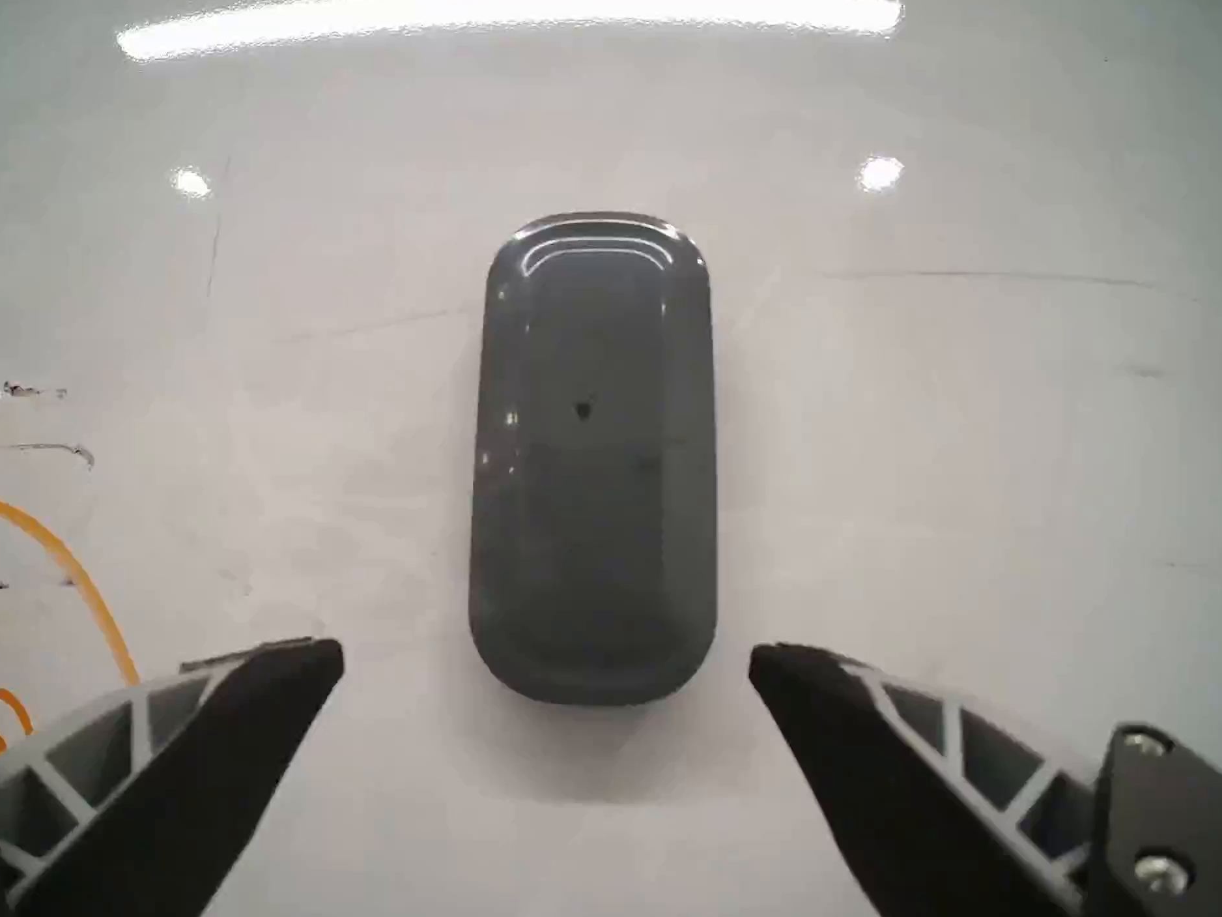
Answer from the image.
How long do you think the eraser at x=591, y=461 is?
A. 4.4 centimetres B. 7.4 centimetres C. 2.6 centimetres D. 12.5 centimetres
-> D. 12.5 centimetres
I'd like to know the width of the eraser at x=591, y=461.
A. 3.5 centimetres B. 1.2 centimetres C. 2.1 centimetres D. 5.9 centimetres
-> D. 5.9 centimetres
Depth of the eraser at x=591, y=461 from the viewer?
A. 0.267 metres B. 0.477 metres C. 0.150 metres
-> C. 0.150 metres
